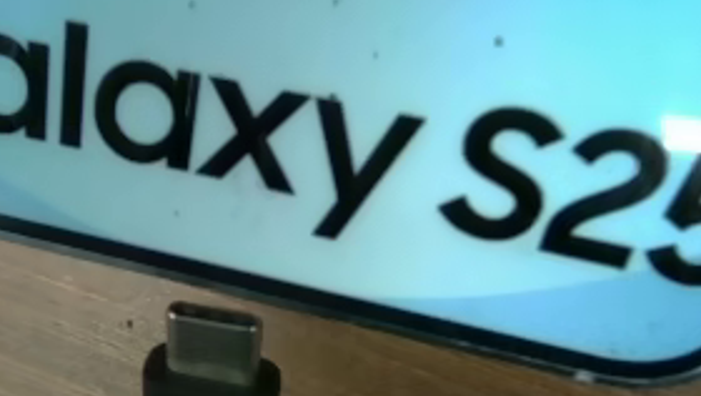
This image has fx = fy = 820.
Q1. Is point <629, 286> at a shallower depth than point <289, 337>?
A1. Yes

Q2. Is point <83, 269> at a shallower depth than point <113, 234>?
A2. No

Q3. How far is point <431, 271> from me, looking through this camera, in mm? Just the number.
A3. 57

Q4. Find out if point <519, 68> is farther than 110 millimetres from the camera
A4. No

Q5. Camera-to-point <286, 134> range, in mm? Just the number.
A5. 55

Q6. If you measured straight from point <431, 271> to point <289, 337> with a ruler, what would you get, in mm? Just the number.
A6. 227

